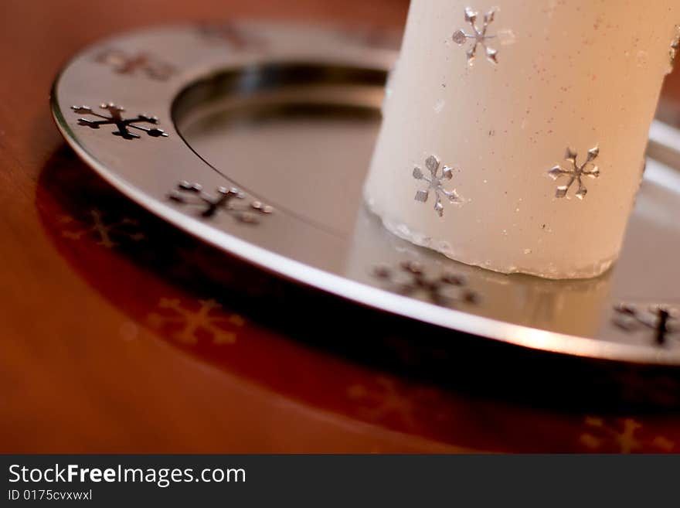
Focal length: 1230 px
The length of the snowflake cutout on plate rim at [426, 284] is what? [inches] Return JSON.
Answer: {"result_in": 1.2}
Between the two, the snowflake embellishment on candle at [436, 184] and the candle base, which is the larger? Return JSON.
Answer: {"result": "candle base"}
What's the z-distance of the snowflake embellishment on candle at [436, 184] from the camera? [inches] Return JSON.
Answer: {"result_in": 14.3}
